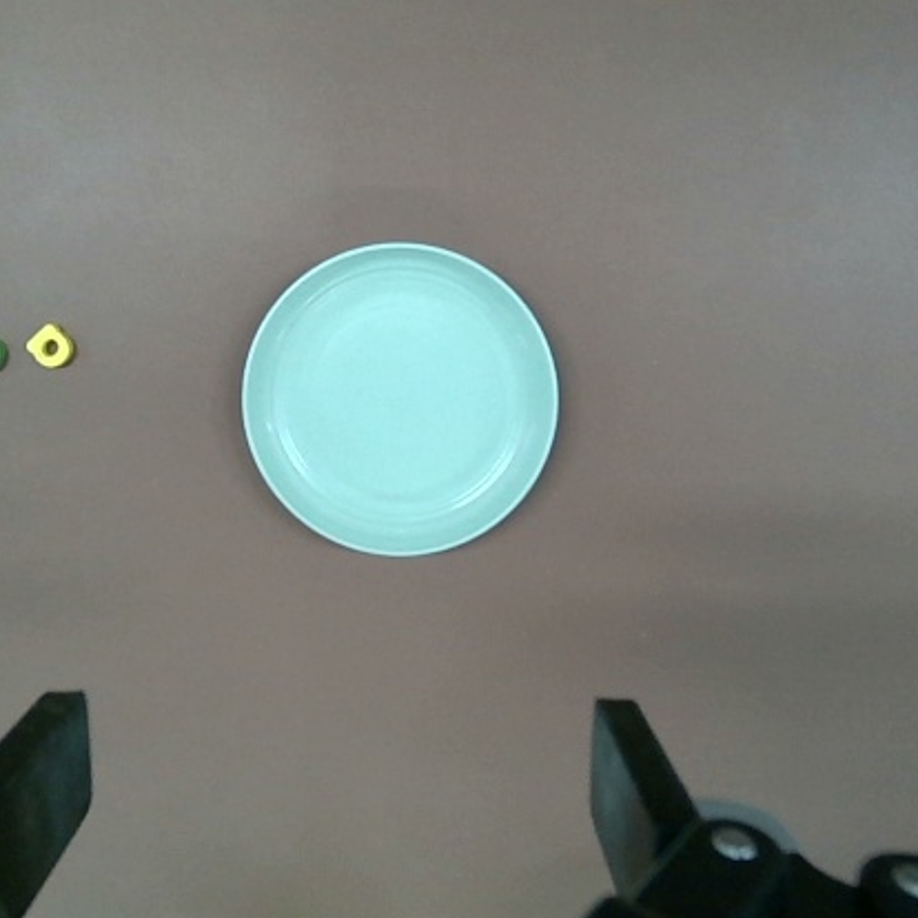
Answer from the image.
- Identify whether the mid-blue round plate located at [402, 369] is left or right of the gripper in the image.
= right
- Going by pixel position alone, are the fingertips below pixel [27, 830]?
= no
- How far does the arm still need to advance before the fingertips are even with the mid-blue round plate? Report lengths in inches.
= 15.9
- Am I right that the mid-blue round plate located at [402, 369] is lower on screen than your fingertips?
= no
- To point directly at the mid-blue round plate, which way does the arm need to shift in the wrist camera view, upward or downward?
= up
